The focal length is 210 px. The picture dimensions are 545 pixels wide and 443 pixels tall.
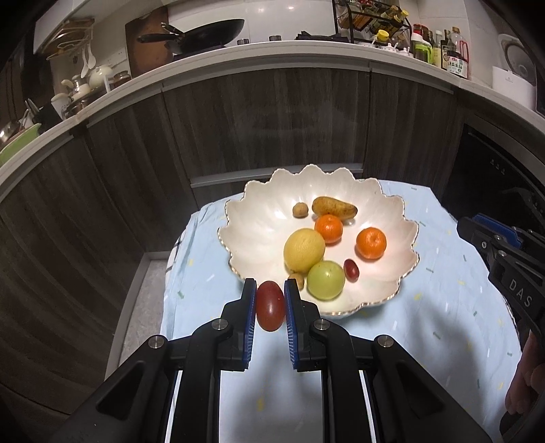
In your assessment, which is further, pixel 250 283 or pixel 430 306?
pixel 430 306

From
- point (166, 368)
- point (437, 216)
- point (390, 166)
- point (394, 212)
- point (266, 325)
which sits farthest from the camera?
point (390, 166)

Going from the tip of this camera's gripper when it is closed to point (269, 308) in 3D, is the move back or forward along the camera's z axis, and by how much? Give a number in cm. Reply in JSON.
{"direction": "back", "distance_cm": 2.5}

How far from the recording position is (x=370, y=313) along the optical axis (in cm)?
23.6

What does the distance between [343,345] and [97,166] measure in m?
0.900

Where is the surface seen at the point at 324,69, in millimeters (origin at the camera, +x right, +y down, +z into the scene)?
(145, -430, 420)

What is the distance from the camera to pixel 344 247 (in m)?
0.313

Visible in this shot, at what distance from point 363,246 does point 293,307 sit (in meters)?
0.227

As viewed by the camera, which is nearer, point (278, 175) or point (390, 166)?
point (278, 175)

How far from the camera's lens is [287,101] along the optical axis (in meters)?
0.491

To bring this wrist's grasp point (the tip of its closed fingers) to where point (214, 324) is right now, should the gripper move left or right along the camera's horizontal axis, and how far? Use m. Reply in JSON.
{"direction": "left", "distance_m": 0.021}

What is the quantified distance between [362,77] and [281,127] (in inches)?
11.36

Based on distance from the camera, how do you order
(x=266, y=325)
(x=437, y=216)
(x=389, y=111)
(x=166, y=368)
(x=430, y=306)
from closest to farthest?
(x=166, y=368), (x=266, y=325), (x=430, y=306), (x=437, y=216), (x=389, y=111)

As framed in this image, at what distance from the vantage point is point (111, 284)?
0.643 metres

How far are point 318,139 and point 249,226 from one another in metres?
0.398

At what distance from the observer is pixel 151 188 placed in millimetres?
666

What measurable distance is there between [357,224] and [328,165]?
350 mm

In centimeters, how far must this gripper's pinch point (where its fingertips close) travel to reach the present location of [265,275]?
15.0

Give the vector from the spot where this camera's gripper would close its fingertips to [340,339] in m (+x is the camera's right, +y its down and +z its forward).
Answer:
(0.026, 0.004, -0.065)

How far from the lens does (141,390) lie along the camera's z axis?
0.126 ft

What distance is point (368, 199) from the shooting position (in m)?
0.339

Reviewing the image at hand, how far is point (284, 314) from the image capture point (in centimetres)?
11.1

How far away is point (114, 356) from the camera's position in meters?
0.549

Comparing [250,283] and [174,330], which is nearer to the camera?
[250,283]

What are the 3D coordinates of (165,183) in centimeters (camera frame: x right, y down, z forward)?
(-36.5, -16.9, 65.6)

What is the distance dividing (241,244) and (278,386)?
19.5cm

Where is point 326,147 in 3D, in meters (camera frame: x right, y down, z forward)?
(0.174, -0.257, 0.588)
